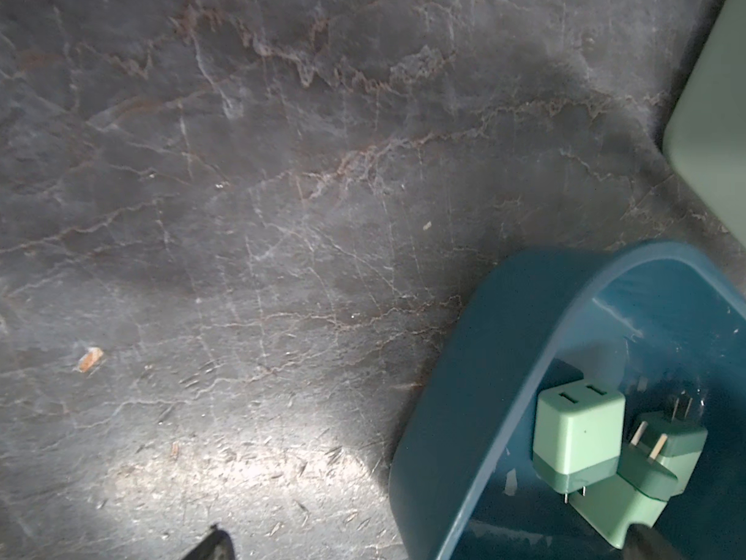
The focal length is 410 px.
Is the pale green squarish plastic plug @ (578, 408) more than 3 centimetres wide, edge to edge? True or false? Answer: True
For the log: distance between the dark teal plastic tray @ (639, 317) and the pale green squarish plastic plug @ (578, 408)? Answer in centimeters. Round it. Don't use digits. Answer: Seven centimetres
